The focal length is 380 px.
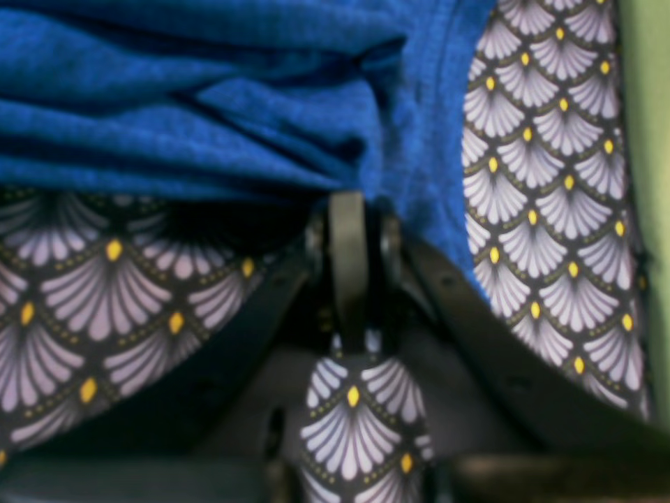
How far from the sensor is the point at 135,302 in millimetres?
121

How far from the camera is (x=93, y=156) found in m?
0.109

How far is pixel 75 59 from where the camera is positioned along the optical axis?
10.4cm

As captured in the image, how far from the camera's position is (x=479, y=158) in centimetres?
15.9

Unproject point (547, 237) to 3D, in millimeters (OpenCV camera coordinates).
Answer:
(92, -6, 159)

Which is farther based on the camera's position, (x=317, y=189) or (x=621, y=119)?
(x=621, y=119)

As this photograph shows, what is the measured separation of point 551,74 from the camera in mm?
175

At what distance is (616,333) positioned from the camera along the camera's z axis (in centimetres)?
15.1

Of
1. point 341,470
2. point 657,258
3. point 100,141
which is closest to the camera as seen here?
point 100,141

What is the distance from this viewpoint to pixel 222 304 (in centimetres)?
12.6

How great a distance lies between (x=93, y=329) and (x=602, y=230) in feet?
0.641

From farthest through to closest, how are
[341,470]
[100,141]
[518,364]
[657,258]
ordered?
[657,258] → [341,470] → [100,141] → [518,364]

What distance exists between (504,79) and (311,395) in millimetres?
159

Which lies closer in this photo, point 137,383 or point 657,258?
point 137,383

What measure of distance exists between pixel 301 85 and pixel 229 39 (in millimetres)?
24

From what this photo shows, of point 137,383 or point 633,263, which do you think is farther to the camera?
point 633,263

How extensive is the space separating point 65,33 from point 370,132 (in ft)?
0.273

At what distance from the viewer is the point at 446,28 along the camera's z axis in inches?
5.66

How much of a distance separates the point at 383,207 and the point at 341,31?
5.6cm

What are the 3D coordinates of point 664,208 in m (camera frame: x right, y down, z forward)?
(0.146, -0.019, 0.156)

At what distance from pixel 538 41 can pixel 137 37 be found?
0.173 metres

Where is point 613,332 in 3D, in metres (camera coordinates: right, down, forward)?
(0.117, 0.034, 0.151)

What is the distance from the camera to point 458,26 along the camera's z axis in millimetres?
150
